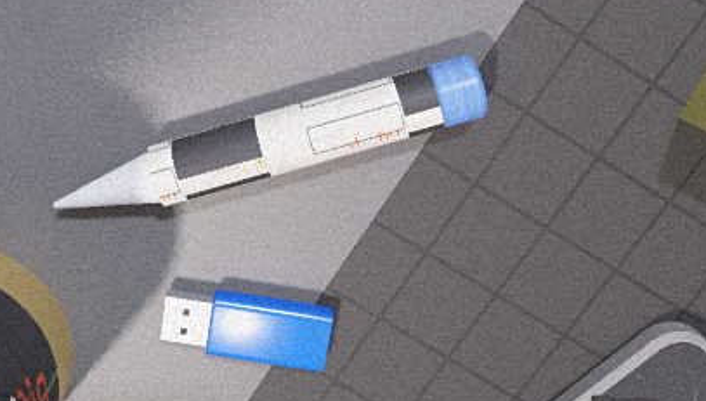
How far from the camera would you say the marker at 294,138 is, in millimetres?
184 millimetres.

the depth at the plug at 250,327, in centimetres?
20.6 centimetres.

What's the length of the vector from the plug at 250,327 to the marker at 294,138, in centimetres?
5.2 centimetres.

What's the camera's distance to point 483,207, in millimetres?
208 millimetres.

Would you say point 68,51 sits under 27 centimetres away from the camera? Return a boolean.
True

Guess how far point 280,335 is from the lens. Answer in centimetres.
20.8 centimetres.

